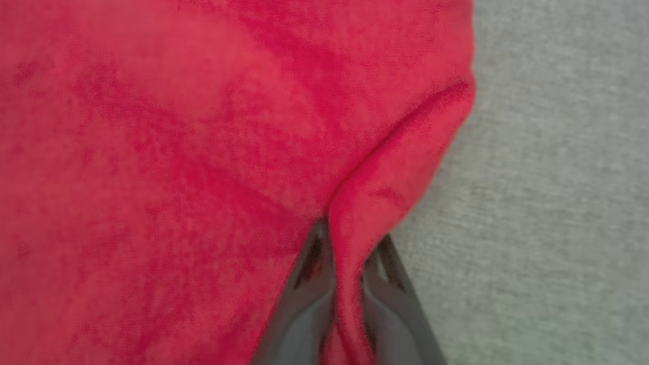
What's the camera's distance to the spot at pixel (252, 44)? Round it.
4 in
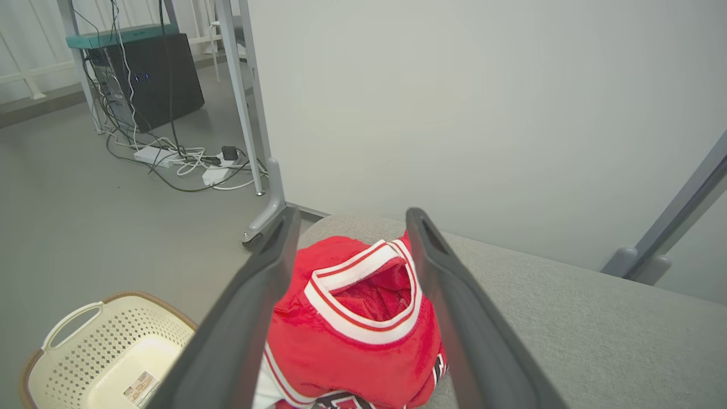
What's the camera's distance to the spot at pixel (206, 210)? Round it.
41 in
